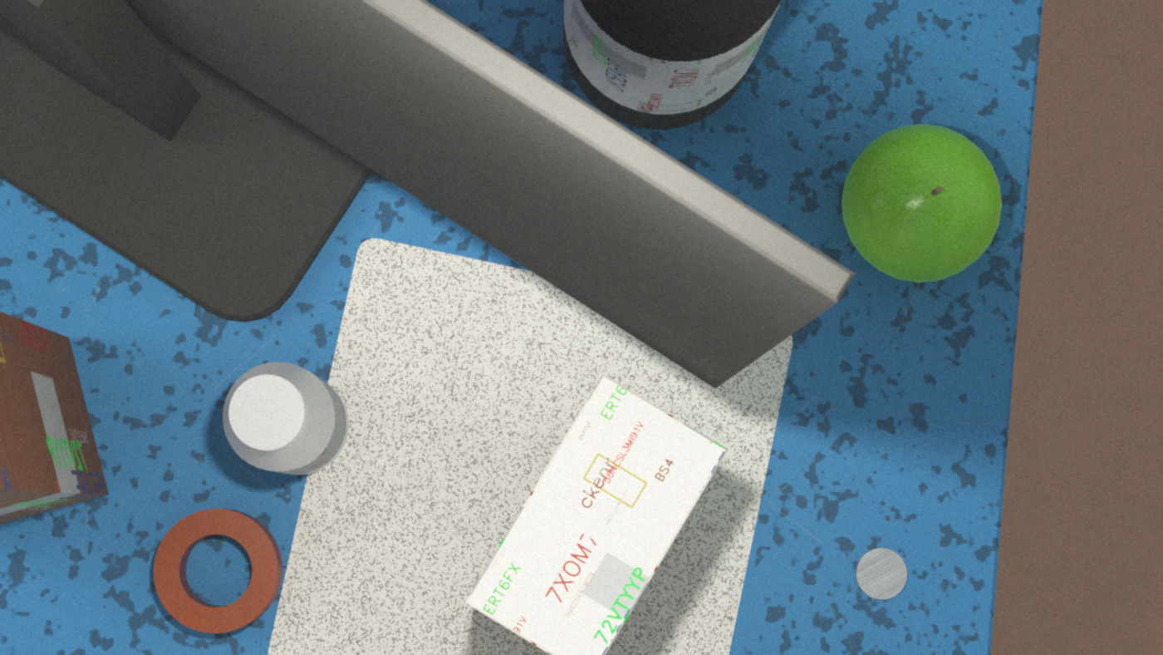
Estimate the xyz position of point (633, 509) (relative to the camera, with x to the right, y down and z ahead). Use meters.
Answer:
(0.020, 0.069, 0.855)

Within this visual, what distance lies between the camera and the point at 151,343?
101.7 cm

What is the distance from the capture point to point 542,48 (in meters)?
1.03

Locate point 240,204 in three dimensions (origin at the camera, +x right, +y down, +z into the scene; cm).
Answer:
(-15.3, -5.5, 101.3)

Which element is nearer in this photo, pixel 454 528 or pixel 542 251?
pixel 542 251

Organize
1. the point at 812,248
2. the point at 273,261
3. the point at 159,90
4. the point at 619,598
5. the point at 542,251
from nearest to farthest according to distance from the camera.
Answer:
1. the point at 812,248
2. the point at 542,251
3. the point at 619,598
4. the point at 159,90
5. the point at 273,261

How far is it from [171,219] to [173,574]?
159 millimetres

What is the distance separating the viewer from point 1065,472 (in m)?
1.96

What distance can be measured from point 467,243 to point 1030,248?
3.434 feet

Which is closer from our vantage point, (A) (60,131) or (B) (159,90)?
(B) (159,90)

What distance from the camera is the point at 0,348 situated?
868 millimetres

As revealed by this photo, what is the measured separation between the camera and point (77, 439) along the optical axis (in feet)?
3.19

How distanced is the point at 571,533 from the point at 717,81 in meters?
0.21

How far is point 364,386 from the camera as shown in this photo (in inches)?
40.04

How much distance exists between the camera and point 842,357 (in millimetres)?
1023

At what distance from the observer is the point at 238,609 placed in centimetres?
98.9

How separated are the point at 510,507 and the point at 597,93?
0.19 m
